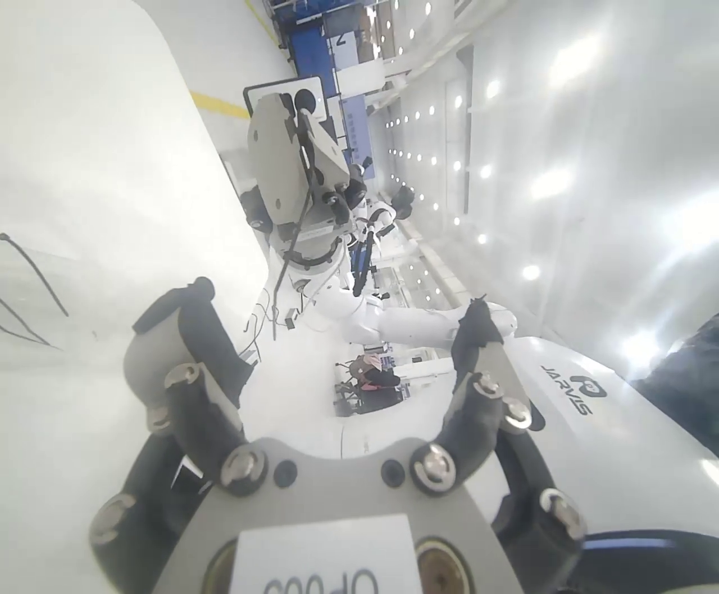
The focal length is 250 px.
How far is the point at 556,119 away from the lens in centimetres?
350.9

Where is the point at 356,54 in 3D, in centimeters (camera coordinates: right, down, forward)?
(22.8, -490.6, 512.1)

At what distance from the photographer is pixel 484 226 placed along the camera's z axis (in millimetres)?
5128

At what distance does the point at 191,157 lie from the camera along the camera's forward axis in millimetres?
531

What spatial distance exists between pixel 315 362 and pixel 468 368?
10.668 ft

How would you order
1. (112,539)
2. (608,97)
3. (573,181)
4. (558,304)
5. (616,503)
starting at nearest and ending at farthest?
(112,539)
(616,503)
(608,97)
(573,181)
(558,304)

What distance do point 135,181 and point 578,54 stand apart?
5.067m

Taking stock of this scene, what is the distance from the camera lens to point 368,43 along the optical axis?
203.42 inches

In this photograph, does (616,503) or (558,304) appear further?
(558,304)

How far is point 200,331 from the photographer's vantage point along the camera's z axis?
91 millimetres

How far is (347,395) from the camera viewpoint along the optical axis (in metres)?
3.810

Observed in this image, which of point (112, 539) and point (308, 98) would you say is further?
point (308, 98)

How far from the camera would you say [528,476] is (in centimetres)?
6.9

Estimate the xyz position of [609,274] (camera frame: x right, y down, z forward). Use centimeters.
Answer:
(357.9, -28.1, 340.7)

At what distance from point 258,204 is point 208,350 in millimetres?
111

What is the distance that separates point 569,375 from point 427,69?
741.1 cm

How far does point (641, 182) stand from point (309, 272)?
4512mm

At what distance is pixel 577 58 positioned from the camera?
10.277ft

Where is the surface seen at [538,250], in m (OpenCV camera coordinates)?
(3.231, -0.749, 4.193)

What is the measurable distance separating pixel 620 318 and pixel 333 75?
240.75 inches

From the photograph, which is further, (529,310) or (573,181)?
(529,310)

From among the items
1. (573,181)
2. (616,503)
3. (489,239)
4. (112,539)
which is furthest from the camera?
(489,239)

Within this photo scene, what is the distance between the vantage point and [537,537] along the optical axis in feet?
0.198
